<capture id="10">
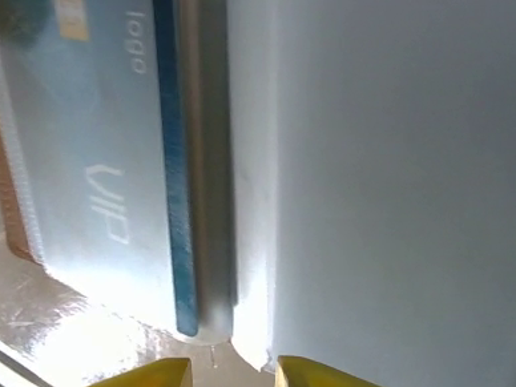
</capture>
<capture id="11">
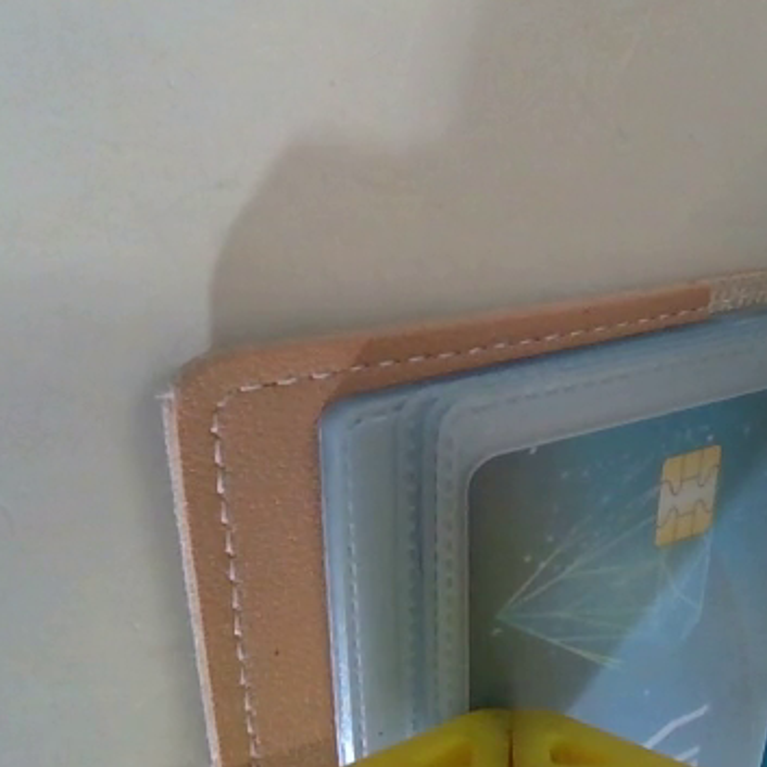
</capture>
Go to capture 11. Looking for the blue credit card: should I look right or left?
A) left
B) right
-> B)
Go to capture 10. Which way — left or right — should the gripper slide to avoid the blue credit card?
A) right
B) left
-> A)
